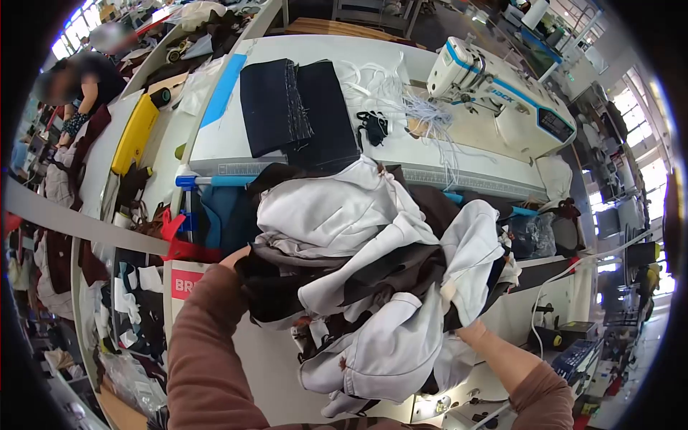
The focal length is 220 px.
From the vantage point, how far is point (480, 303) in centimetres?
20.5

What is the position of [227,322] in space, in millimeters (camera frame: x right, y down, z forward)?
(-148, 127, 235)

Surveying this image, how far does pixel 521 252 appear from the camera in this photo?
1.684 ft

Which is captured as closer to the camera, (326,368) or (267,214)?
(326,368)

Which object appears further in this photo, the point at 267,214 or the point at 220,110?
the point at 220,110

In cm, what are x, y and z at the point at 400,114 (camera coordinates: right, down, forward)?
(14.0, -26.2, 47.5)

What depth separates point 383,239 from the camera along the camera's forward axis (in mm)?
246

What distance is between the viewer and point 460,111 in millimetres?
509

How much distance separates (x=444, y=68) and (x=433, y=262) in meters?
0.391

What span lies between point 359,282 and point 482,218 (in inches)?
6.66

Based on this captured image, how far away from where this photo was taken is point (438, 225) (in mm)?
326

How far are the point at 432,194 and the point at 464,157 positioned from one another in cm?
19.1

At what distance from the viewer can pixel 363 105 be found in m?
0.470

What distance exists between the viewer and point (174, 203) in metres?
0.381

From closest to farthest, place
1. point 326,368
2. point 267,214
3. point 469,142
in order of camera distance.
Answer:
point 326,368, point 267,214, point 469,142

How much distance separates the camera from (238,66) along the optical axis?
47.1 centimetres

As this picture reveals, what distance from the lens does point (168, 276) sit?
345 millimetres

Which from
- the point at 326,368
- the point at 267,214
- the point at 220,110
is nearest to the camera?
the point at 326,368

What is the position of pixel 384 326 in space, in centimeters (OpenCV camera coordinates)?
(4.0, 9.9, 19.3)

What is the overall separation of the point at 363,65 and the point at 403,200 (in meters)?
0.468

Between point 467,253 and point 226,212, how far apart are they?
54.1 centimetres

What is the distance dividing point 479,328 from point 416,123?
0.459m
